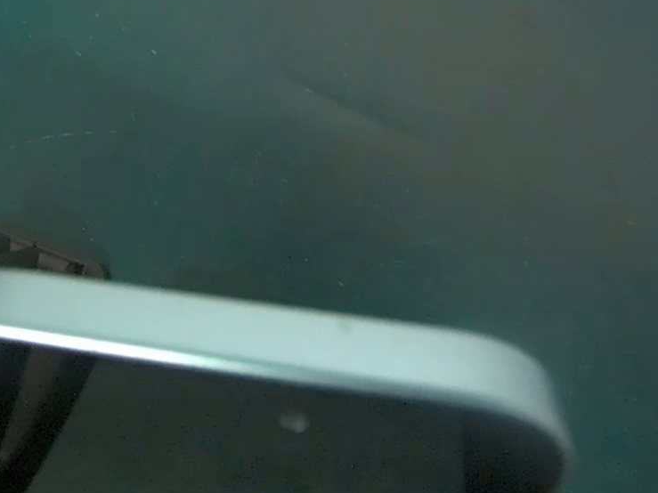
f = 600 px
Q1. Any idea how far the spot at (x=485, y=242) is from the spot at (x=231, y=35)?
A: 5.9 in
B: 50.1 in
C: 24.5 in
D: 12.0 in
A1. A: 5.9 in

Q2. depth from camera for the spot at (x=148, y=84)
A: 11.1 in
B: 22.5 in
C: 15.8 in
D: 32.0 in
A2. A: 11.1 in

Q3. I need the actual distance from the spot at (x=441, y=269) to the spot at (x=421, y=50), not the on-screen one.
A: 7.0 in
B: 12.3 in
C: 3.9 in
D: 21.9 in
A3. C: 3.9 in

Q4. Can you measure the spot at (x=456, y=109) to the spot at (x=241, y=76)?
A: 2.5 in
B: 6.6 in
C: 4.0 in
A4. C: 4.0 in

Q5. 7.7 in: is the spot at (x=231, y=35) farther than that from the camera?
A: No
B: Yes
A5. B: Yes

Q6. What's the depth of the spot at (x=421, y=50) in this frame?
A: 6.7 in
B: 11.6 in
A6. B: 11.6 in

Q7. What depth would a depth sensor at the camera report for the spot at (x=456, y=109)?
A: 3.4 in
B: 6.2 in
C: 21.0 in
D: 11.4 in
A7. D: 11.4 in

